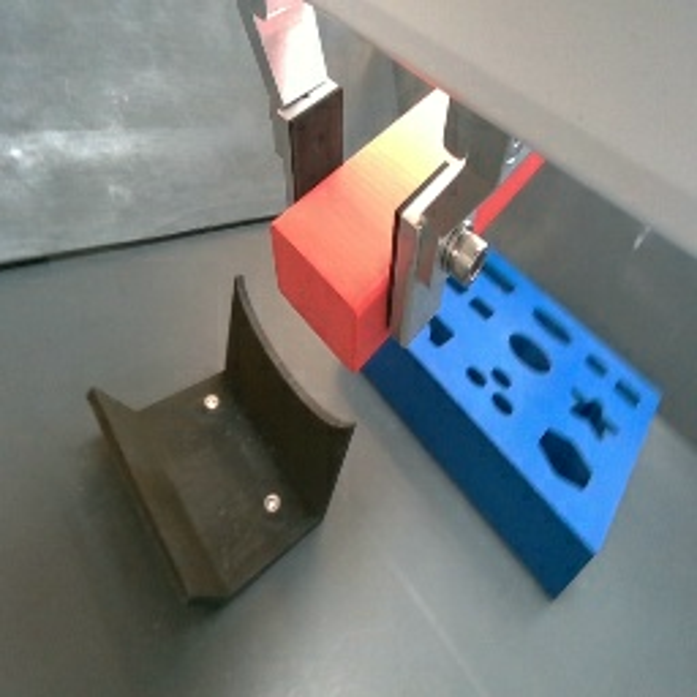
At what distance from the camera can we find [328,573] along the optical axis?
0.271m

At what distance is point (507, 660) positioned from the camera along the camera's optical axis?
0.271 metres

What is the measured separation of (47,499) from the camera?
0.247 metres

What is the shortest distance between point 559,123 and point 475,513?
0.307 m

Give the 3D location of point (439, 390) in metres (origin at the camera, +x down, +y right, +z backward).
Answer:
(0.025, 0.078, -0.337)

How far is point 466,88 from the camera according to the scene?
73 millimetres

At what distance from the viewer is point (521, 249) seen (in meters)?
0.577

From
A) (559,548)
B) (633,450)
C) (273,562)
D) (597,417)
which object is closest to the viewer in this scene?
(273,562)

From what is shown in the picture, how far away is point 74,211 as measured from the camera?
36.9 centimetres

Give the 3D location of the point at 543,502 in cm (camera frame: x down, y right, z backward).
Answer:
(8.1, 14.2, -29.6)

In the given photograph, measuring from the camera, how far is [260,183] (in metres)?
0.496

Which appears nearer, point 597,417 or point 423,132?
point 423,132

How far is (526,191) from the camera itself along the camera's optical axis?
0.569 m

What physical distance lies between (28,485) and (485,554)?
305 millimetres

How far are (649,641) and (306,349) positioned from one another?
1.035 ft

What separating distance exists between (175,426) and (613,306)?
507 millimetres

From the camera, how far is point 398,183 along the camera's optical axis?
0.502 ft

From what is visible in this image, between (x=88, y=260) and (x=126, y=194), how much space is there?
5.9 cm

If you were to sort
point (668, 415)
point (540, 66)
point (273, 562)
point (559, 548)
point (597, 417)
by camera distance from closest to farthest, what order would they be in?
point (540, 66) < point (273, 562) < point (559, 548) < point (597, 417) < point (668, 415)

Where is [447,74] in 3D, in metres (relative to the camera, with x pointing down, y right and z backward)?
(-0.036, 0.019, -0.074)

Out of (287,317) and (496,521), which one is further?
(287,317)

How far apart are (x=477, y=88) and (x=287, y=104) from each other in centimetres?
8.4

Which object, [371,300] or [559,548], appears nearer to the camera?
[371,300]
